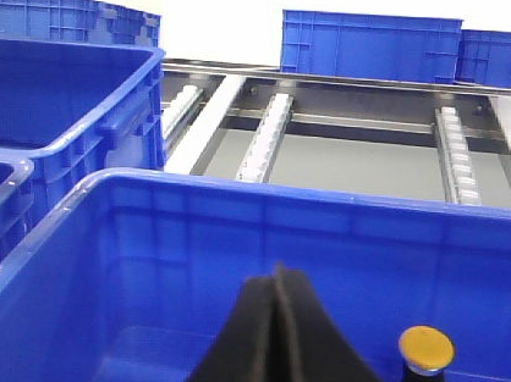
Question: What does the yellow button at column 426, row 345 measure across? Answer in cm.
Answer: Somewhere near 3.8 centimeters.

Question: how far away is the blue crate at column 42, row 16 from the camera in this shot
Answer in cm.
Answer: About 152.3 centimeters.

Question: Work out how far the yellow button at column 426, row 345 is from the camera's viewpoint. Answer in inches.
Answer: That's 16.9 inches.

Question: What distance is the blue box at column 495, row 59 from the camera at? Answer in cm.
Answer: Around 157.2 centimeters.

